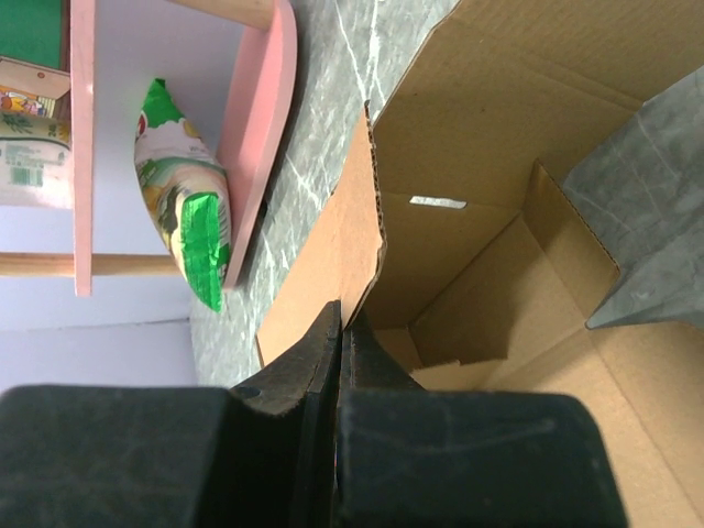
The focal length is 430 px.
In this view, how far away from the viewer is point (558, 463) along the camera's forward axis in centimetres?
3.0

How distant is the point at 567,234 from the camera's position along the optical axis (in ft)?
0.577

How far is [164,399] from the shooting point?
0.109 feet

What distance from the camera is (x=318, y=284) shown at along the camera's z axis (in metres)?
0.155

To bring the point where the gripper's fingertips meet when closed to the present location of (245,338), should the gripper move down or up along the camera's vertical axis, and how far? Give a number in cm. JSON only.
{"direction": "down", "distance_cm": 8.4}

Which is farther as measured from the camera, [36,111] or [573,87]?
[36,111]

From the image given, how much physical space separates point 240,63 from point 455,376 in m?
0.461

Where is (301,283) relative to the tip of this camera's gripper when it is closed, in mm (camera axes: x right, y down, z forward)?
(-18, -10, 21)

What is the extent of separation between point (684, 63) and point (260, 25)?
39.9 cm

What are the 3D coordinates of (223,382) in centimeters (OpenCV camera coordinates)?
(-21.3, 18.8, 67.3)

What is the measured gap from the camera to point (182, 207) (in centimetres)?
46.2

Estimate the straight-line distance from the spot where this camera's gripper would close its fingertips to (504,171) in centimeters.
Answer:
8.2

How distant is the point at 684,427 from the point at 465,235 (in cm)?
10.5

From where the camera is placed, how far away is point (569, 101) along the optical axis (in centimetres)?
14.3

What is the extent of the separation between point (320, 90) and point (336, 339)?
0.339 metres

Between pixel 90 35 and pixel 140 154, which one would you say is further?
pixel 140 154

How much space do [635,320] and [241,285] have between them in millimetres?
513

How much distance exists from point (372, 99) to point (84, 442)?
0.319 meters

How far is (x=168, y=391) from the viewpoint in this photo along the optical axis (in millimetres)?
34

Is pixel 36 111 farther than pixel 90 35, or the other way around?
pixel 36 111

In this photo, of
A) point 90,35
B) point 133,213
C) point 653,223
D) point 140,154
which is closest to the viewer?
point 653,223

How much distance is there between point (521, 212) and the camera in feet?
0.632

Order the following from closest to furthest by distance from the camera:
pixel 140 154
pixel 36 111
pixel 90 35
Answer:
pixel 90 35 → pixel 36 111 → pixel 140 154

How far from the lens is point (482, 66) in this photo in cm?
12.3

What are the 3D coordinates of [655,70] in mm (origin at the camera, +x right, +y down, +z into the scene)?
(98, -63, 142)

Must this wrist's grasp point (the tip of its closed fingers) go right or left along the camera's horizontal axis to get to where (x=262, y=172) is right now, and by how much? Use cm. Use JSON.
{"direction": "left", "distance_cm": 10.0}

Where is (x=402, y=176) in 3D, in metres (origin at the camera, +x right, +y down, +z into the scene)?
(0.015, -0.030, 0.153)
